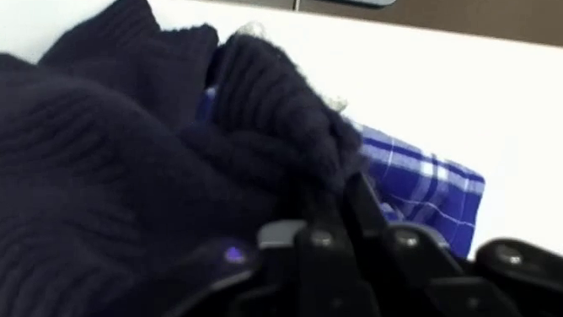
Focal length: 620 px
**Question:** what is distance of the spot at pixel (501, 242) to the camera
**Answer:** It's 13.1 centimetres away.

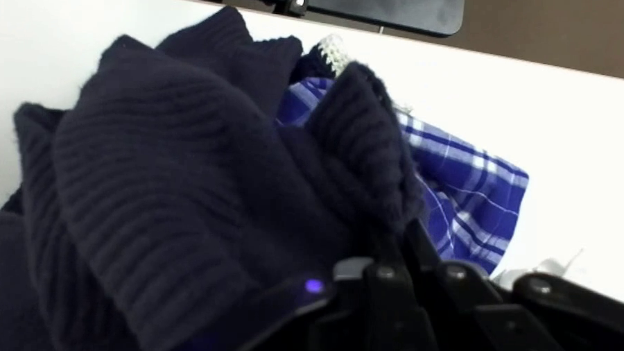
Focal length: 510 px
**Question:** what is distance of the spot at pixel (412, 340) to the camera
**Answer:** It's 9.3 centimetres away.

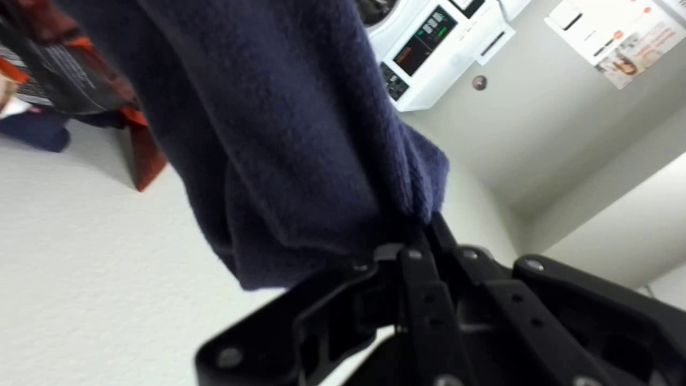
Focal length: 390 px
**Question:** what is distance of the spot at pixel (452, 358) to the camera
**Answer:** It's 7.5 centimetres away.

